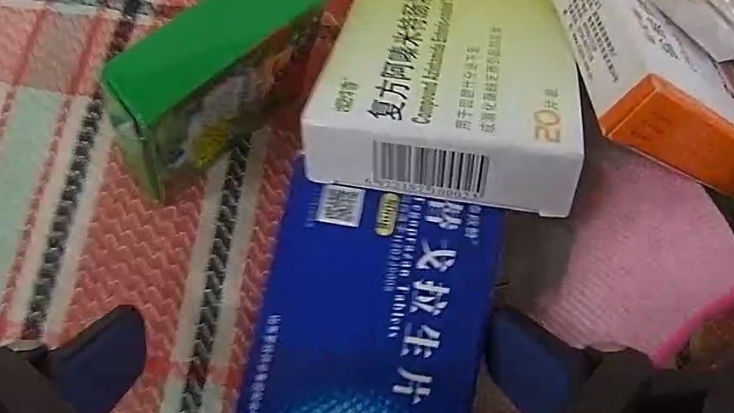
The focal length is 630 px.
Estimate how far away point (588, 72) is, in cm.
15.1
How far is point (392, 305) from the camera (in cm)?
14.7
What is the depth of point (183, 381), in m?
0.167
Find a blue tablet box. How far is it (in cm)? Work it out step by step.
Location: (366, 350)
Opposite edges: (258, 321), (477, 373)
Apparent span = √((477 − 258)² + (373 − 321)²) = 225 px
Physical span ≈ 5.4 cm
Distance from the camera = focal length × physical span / apparent span = 630 × 5.4 / 225 = 15.1 cm
